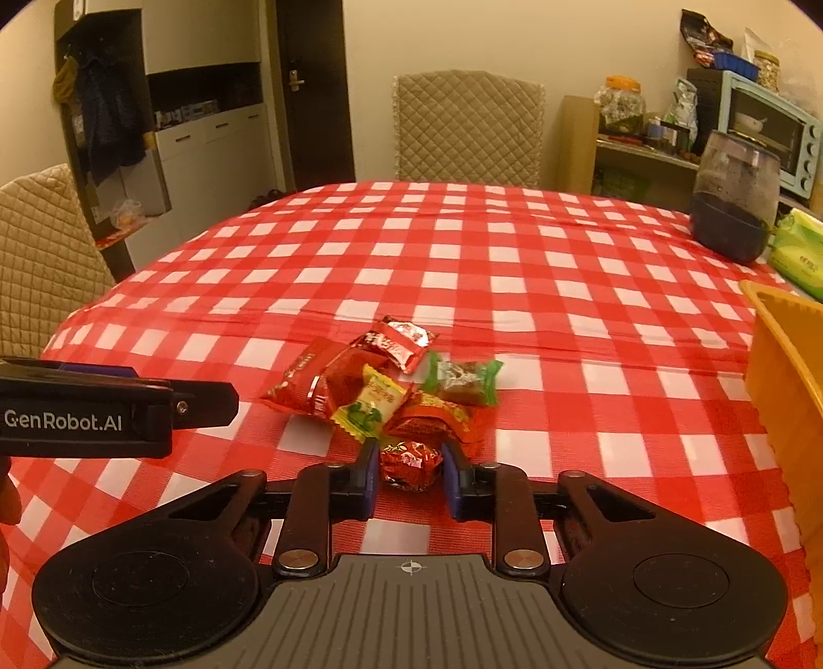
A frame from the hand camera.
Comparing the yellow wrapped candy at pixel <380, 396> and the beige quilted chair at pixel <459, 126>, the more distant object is the beige quilted chair.
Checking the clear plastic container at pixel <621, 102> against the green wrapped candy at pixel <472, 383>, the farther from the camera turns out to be the clear plastic container.
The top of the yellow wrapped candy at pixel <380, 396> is 18 mm above the table.
